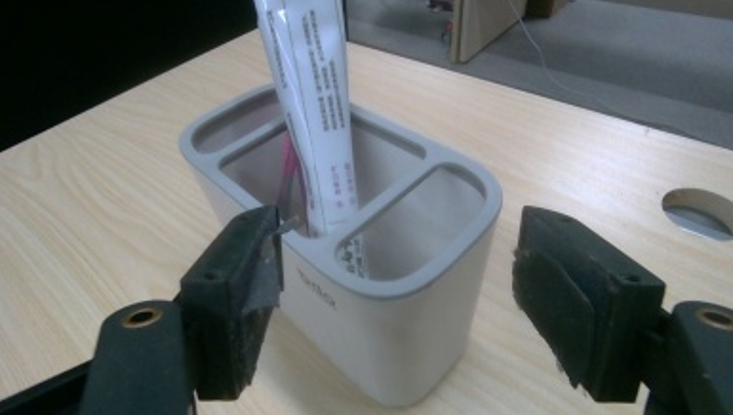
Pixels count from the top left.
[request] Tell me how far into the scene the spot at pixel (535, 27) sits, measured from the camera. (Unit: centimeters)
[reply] 197.9
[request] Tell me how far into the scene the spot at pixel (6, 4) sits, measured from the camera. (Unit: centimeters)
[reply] 43.0
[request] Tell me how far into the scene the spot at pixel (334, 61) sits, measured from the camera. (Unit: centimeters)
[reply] 19.1
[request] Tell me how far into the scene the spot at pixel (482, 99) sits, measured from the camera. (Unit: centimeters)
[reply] 40.9
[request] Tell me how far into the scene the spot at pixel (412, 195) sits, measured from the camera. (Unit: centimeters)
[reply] 18.6
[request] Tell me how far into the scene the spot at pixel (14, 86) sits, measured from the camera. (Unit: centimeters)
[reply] 45.9
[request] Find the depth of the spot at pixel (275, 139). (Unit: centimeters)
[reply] 20.6
